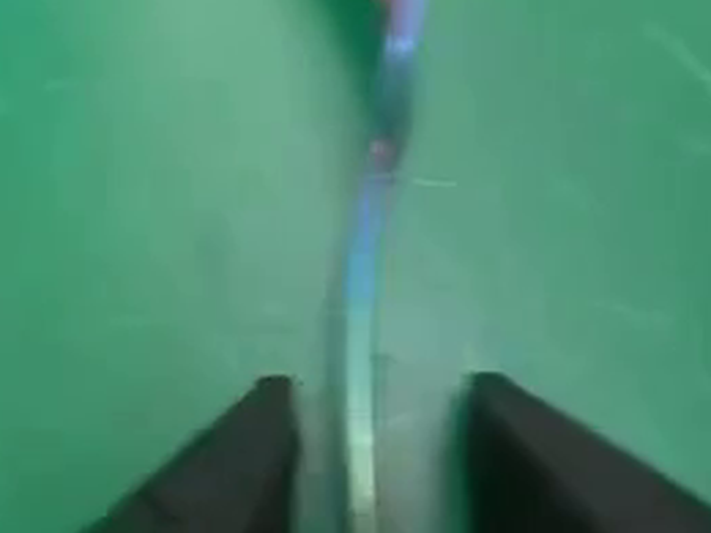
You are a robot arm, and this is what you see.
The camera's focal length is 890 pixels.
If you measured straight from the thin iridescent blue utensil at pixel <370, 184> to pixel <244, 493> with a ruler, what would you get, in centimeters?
4.4 cm
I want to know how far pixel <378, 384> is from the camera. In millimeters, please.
97 mm
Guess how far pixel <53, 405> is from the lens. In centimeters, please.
9.2 cm
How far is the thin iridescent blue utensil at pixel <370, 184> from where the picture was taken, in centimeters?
10.4 cm
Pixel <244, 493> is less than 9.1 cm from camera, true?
yes
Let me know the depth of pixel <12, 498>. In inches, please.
3.5 in
